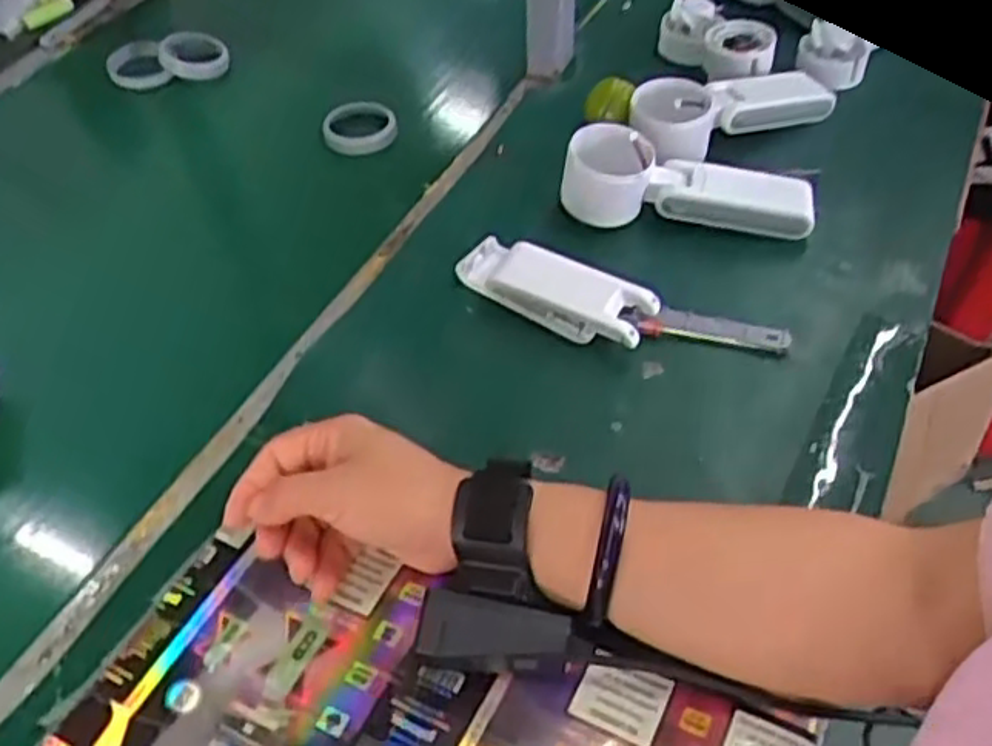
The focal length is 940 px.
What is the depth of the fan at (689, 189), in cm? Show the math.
Edges: (561, 173), (812, 189)
Physical size ≈ 17.3 cm
Apparent size = √((812 - 561)² + (189 - 173)²) = 252 px
Depth = focal length · physical size / apparent size = 940 · 17.3 / 252 = 64.5 cm
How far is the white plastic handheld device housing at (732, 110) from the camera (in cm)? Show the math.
Edges: (628, 122), (833, 112)
Physical size ≈ 14.8 cm
Apparent size = √((833 - 628)² + (122 - 112)²) = 205 px
Depth = focal length · physical size / apparent size = 940 · 14.8 / 205 = 67.9 cm
